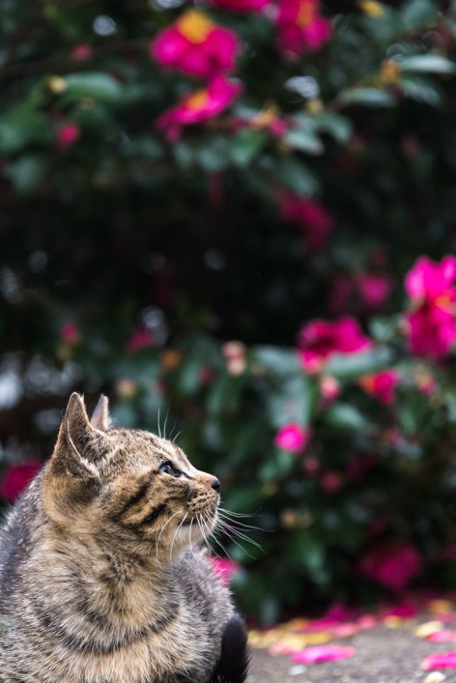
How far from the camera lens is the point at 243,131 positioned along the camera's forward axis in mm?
2621

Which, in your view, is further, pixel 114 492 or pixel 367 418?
pixel 367 418

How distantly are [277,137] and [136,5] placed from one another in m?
0.72

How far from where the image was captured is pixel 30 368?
3.74 metres

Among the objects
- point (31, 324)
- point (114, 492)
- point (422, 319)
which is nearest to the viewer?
point (114, 492)

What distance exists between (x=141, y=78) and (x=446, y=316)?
113 cm

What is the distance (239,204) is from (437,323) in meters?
1.33

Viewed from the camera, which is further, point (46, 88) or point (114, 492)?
point (46, 88)

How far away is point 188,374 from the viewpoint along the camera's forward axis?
2856mm

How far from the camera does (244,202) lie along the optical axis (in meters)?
3.66

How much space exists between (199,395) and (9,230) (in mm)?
1008

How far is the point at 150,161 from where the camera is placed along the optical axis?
2.84 m

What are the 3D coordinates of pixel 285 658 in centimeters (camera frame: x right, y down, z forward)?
(15, 82, 254)

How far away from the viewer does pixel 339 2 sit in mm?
3866

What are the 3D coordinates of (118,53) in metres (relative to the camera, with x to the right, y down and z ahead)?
(-0.33, -0.85, 2.86)

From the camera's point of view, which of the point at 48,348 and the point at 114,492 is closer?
the point at 114,492

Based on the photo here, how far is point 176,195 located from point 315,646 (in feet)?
5.09

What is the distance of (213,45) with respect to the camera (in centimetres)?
261

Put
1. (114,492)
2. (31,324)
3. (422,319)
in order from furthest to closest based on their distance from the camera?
(31,324) → (422,319) → (114,492)

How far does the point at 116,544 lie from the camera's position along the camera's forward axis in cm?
150

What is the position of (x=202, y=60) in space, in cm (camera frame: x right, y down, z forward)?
(-7, -76, 260)

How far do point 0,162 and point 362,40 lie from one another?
1.22 m

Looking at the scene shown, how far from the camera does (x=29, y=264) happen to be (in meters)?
3.52
